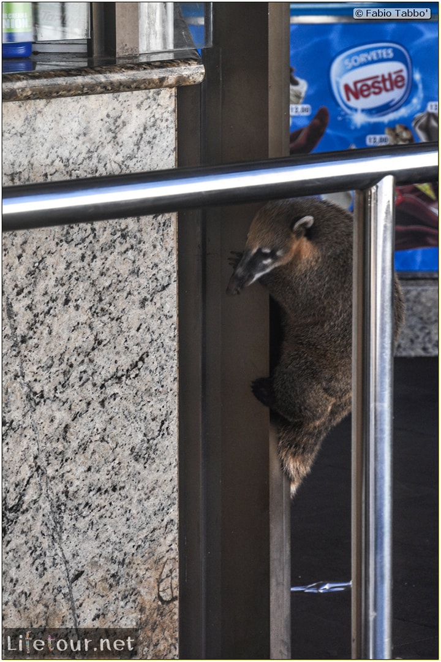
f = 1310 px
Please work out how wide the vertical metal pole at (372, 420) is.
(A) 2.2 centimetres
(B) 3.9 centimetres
(B) 3.9 centimetres
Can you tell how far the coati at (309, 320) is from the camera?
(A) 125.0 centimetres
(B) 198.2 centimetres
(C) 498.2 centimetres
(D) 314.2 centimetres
(B) 198.2 centimetres
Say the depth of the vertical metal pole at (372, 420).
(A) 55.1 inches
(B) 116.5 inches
(A) 55.1 inches
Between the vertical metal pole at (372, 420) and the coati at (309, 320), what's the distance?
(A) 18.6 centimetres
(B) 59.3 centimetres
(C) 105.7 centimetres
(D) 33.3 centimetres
(B) 59.3 centimetres
